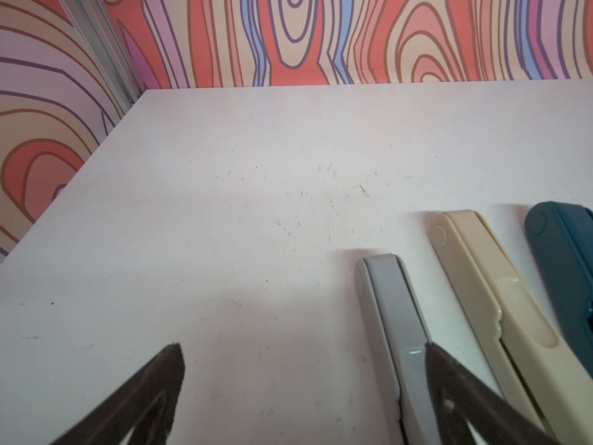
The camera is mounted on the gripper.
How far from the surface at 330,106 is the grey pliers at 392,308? 27.1 centimetres
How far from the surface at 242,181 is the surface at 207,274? 9.9 centimetres
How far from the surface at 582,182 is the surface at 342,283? 24.8 centimetres
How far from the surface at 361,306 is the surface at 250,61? 37.0 centimetres
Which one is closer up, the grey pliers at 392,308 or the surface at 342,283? the grey pliers at 392,308
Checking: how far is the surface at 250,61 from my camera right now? 37.8 centimetres
